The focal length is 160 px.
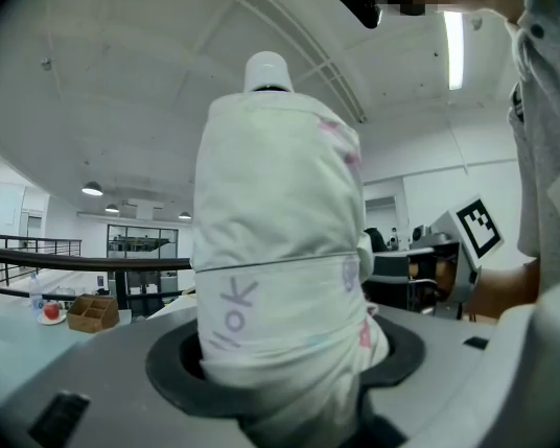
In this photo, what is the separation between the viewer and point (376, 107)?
224.6cm

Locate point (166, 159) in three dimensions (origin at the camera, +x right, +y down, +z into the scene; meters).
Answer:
(-3.197, -1.809, 3.758)

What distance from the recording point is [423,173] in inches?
77.84

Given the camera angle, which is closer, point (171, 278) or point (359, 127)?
point (359, 127)

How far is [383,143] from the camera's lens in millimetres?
2369

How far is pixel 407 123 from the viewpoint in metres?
2.074

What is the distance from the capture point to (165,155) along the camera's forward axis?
3.588 metres

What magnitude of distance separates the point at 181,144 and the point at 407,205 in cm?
501.2

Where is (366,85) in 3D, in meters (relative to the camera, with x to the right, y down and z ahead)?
(1.355, -2.247, 1.834)

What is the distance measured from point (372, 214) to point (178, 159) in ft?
20.276

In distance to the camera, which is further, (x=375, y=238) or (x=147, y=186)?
(x=147, y=186)

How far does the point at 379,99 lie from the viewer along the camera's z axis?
207.5 centimetres

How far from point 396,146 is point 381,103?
34.33 inches

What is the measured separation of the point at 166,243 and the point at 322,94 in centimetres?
745.0

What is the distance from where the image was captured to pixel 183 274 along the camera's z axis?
21.383 feet

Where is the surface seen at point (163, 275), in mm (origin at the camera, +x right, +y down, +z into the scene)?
(-5595, 2443, 6483)

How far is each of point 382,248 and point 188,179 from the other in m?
5.843

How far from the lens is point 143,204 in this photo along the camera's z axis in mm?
4780

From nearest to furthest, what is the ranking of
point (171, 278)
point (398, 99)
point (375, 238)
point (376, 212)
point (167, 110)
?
1. point (375, 238)
2. point (398, 99)
3. point (167, 110)
4. point (376, 212)
5. point (171, 278)

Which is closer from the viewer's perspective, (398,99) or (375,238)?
(375,238)

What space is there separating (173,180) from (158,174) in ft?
1.928

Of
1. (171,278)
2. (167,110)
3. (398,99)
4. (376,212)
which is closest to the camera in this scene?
(398,99)

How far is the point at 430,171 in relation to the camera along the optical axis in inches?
73.83
